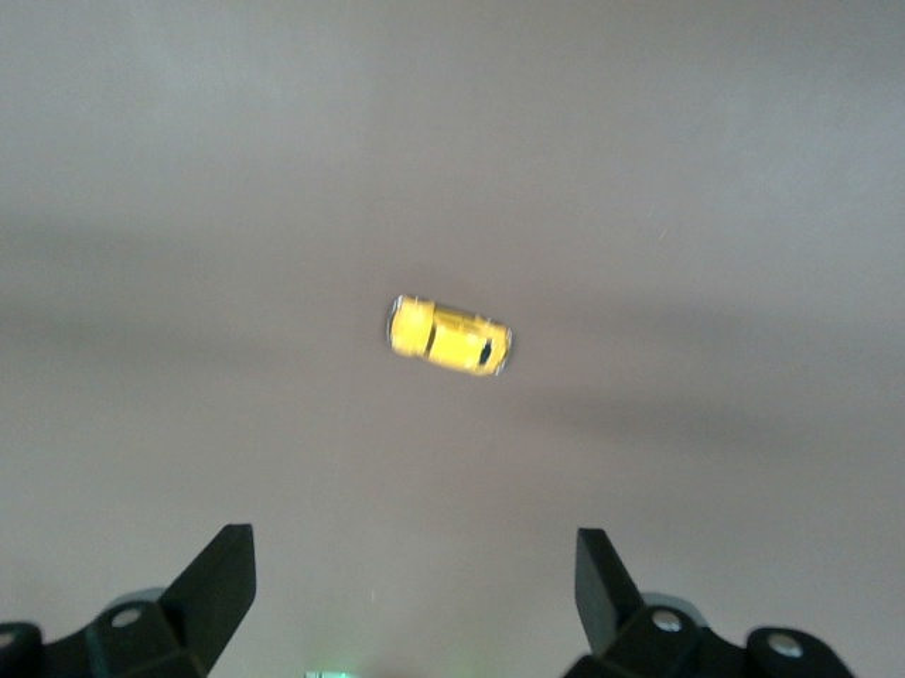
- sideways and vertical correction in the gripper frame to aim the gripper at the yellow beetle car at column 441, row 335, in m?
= 0.002 to the right, 0.029 up
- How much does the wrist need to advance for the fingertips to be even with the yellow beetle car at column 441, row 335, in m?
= 0.315
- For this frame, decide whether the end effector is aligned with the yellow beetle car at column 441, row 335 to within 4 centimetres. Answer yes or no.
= yes
